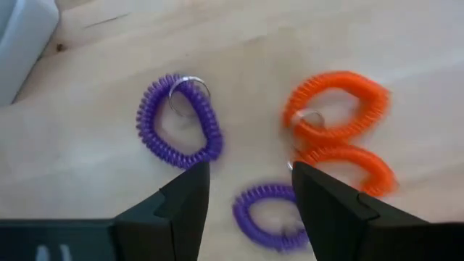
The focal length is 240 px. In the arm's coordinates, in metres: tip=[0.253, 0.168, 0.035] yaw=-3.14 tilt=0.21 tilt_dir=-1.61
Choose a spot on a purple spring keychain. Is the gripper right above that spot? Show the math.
Purple spring keychain: pixel (267, 216)
Spot straight below the gripper: (249, 153)
Offset right in the image ~ 0.013 m
Offset up in the image ~ -0.045 m
Image right, in the arm's axes = (cos(yaw), sin(yaw)) = (cos(-3.14), sin(-3.14)) = (-1.000, -0.002)
Image up, in the arm's axes = (-sin(yaw), cos(yaw)) = (0.002, -1.000)
Move = offset right * image right + offset up * image up = 0.013 * (-1.000, -0.002) + (-0.045) * (0.002, -1.000) = (-0.013, 0.045) m
Target = tip + move = (0.253, 0.168) + (-0.013, 0.045) = (0.240, 0.213) m
Length of the move = sqrt((-0.013)**2 + 0.045**2) = 0.047 m
Lined up (within 0.02 m)? 0.047 >= 0.02, so no
